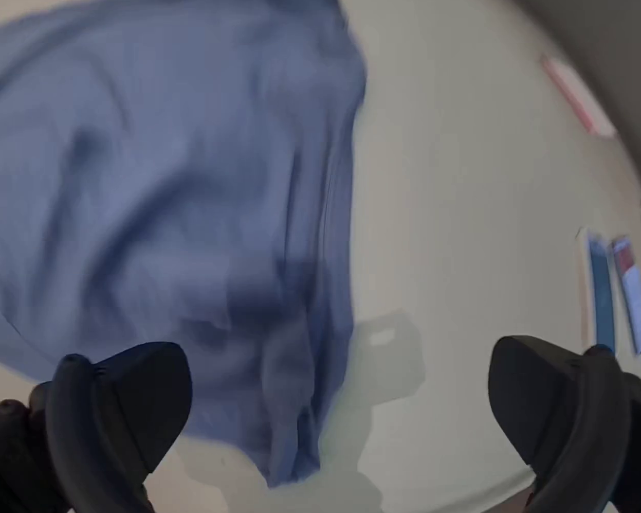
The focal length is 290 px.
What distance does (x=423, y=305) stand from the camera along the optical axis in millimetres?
194

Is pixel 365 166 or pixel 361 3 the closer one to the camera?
pixel 365 166

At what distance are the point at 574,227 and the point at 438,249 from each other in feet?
0.705

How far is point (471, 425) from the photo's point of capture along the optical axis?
175 millimetres

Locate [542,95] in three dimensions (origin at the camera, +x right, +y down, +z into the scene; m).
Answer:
(0.358, -0.243, 0.327)

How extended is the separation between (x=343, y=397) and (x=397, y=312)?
0.065m

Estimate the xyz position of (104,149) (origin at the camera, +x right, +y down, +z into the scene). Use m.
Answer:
(-0.162, -0.071, 0.168)

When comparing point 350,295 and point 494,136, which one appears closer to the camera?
point 350,295

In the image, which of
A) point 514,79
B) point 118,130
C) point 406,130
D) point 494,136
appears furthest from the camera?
point 514,79

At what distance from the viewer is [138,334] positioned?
5.99 inches

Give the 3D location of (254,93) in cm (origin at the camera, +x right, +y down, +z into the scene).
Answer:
(-5.4, -12.6, 20.2)

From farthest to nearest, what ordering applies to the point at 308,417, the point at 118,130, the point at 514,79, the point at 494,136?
the point at 514,79 → the point at 494,136 → the point at 118,130 → the point at 308,417

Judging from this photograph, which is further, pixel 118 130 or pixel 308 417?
pixel 118 130

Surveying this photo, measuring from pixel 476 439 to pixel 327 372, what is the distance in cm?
13.1

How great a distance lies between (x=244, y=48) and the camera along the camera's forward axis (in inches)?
8.29

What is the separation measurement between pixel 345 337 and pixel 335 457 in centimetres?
7.9

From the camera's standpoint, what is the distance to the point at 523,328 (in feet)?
0.674

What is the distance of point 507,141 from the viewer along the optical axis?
26.3cm

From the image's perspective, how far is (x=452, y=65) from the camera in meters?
0.281

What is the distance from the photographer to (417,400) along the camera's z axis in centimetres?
17.6

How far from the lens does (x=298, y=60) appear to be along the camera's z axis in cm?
21.6

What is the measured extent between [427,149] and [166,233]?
0.707ft

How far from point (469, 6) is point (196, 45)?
53.1cm
